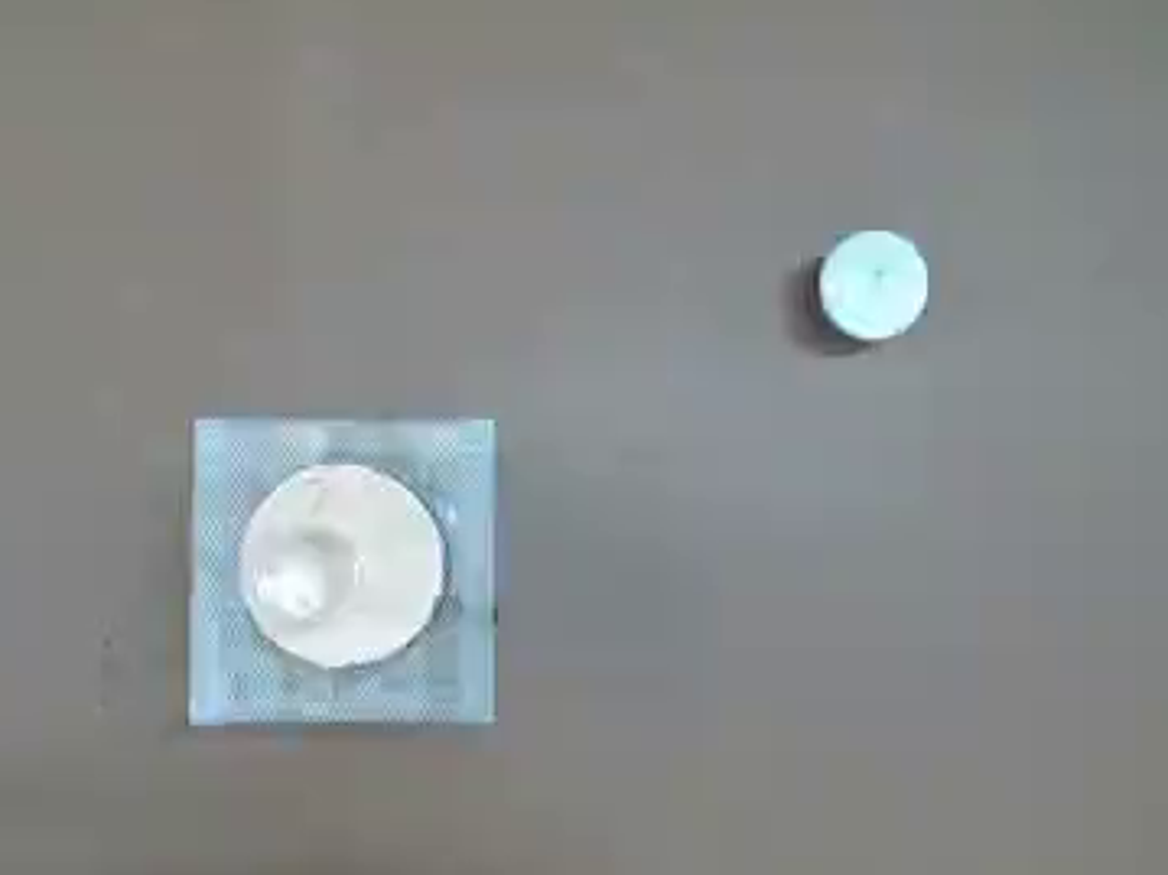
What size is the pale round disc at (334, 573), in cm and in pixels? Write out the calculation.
Real span: about 8.2 cm
Edge pixels: (270, 638), (413, 495)
Span in pixels = sqrt((413 - 270)^2 + (638 - 495)^2) = 202 px
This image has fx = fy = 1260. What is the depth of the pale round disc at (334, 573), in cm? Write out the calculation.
Distance = focal length * real span / span in pixels = 1260 * 8.2 / 202 = 51.1 cm
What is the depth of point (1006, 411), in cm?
62.9
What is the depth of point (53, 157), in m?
0.642
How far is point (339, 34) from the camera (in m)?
0.635
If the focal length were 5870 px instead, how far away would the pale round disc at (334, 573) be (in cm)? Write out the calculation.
Distance = focal length * real span / span in pixels = 5870 * 8.2 / 202 = 238.3 cm
